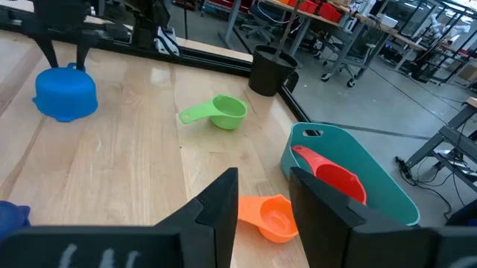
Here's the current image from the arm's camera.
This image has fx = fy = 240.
The along-axis distance from the fingertips to the blue cup at pixel (65, 100) works out to 9.1 in.
On the wrist cam picture, the orange cup at pixel (265, 211) is away from where the fingers aim, vertically, by 6.1 in down.
With the gripper as reference, the green cup at pixel (224, 118) sits to the left.
